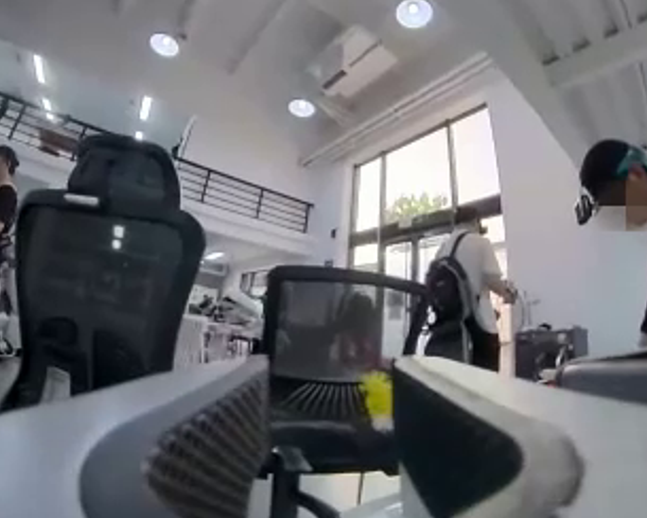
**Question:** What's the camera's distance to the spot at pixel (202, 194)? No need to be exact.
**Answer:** 578 centimeters

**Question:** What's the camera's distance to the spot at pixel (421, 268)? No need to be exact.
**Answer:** 516 centimeters

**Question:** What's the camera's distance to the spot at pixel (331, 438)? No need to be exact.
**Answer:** 88 centimeters

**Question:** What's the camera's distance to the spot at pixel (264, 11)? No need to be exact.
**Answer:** 431 centimeters

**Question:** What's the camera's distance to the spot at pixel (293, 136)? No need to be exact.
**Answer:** 703 centimeters

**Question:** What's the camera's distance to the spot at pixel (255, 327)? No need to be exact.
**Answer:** 230 centimeters

